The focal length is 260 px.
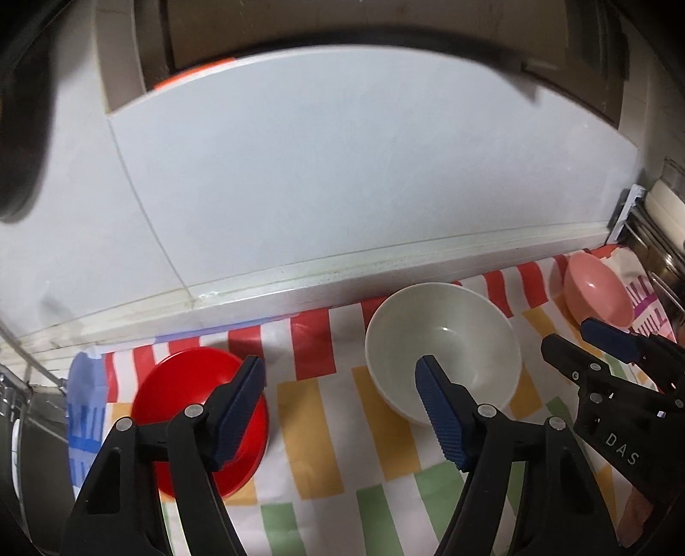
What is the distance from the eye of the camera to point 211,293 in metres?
0.229

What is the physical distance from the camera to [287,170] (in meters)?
0.166

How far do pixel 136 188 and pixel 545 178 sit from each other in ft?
1.260

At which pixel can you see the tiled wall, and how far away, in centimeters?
(320, 170), 17.2 centimeters

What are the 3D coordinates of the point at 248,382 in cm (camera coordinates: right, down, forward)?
(-3.6, 3.5, 9.4)

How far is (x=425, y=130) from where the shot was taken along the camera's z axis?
6.29 inches

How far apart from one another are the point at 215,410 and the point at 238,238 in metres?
0.153

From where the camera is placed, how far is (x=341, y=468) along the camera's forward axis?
0.161m

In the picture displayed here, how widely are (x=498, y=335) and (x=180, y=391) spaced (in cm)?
25.6

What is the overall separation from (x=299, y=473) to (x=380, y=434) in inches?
2.69

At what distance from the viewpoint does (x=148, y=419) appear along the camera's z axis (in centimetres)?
14.1

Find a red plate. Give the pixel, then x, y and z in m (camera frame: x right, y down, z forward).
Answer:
(181,380), at (-0.121, 0.069, 0.167)

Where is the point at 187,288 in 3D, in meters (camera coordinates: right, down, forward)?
(-0.144, -0.003, 0.220)

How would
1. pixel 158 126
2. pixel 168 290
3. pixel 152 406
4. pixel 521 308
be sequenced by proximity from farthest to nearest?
1. pixel 521 308
2. pixel 168 290
3. pixel 152 406
4. pixel 158 126

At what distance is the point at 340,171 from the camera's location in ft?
0.574

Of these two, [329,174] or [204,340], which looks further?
[204,340]

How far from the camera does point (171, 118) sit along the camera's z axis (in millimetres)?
115

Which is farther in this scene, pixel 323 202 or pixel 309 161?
pixel 323 202

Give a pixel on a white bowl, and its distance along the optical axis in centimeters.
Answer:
(442, 351), 20.7 centimeters

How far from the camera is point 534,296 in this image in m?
0.247
